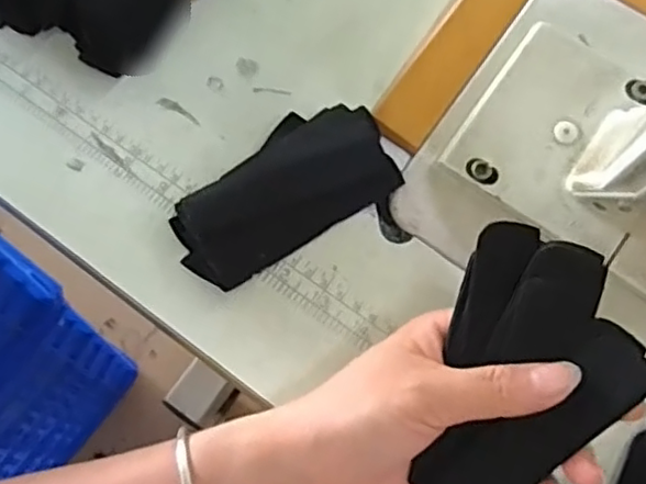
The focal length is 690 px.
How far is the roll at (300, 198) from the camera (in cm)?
36.9
